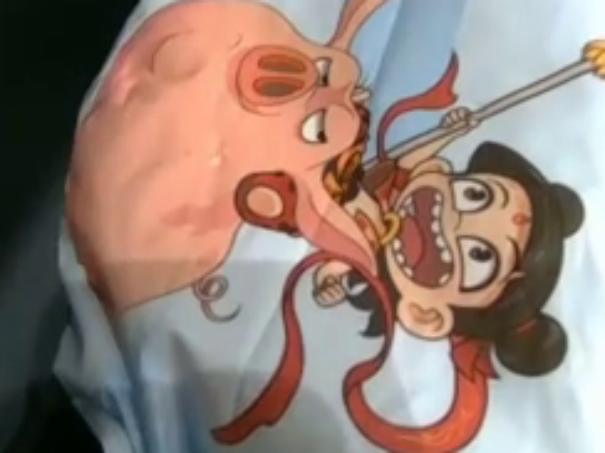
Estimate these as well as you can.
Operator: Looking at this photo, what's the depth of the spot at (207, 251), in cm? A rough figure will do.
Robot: 10 centimetres
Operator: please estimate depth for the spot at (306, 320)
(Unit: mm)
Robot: 95 millimetres
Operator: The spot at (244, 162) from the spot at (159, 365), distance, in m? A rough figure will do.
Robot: 0.03 metres
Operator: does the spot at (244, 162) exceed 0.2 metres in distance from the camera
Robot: No
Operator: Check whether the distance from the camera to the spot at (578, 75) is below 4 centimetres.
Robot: No
